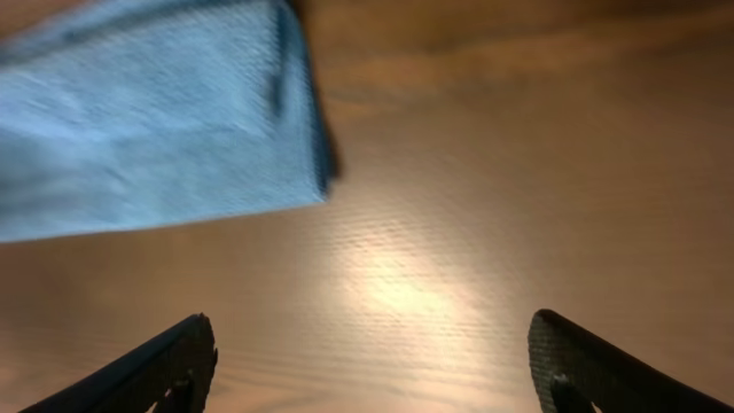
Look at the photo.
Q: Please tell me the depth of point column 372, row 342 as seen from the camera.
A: 226 mm.
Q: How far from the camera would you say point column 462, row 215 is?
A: 184 mm.
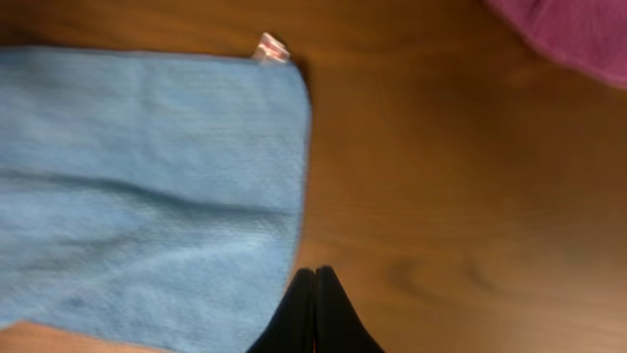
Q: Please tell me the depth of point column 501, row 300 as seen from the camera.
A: 321 mm.
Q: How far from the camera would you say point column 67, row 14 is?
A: 287 mm.
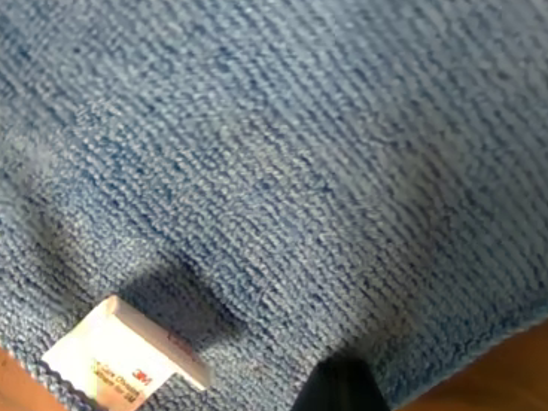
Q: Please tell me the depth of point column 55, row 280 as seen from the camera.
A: 98 mm.
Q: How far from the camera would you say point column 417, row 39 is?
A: 68 mm.
